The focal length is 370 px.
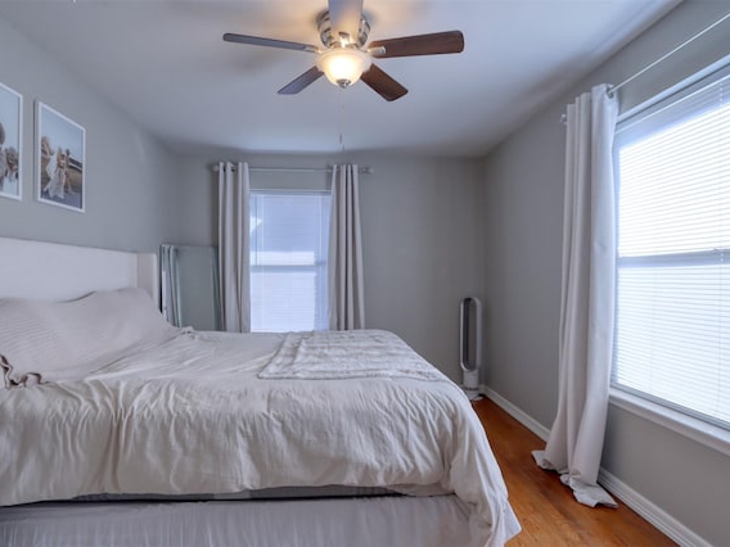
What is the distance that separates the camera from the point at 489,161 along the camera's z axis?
12.4ft

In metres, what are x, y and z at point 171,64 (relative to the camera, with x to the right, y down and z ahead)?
(-1.14, -1.23, 2.14)

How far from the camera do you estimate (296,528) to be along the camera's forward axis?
1.31 m

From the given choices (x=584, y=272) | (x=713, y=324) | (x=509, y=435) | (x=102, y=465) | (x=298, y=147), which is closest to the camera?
(x=102, y=465)

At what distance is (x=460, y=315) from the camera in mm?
3870

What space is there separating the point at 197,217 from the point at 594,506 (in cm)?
383

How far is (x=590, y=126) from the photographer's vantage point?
2.09m

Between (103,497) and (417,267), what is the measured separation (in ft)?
10.3

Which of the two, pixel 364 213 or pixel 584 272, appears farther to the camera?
pixel 364 213

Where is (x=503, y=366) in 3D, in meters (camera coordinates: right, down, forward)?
(1.29, 0.87, 3.49)

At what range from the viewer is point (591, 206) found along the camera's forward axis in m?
2.06

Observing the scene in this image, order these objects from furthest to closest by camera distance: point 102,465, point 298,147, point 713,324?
point 298,147 → point 713,324 → point 102,465

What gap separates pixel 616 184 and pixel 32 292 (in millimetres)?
3133

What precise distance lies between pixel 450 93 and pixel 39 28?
7.67 feet

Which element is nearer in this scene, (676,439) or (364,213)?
(676,439)

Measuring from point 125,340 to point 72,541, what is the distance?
1.02 metres

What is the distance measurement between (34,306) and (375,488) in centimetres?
169

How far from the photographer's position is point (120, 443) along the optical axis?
1.23 m

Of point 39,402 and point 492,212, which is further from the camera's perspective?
point 492,212

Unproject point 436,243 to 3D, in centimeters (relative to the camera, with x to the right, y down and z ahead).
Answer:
(75, -32, 392)

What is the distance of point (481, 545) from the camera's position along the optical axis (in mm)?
1254

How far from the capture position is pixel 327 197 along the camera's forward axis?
151 inches

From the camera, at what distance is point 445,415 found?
1348mm
